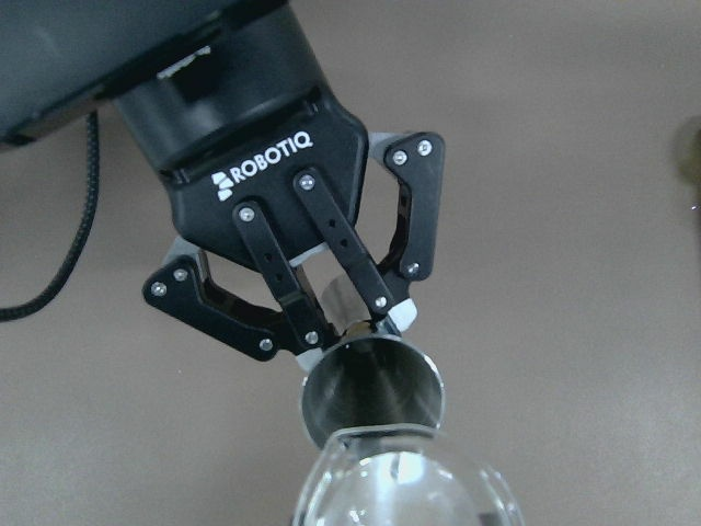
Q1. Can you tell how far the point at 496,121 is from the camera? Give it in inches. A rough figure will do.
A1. roughly 15in

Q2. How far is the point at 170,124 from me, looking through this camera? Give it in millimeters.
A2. roughly 163mm

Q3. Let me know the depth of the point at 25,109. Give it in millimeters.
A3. roughly 99mm

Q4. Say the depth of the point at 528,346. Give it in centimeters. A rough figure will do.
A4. roughly 38cm

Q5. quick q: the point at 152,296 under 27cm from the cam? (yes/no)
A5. yes

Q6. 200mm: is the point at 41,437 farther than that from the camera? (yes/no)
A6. yes

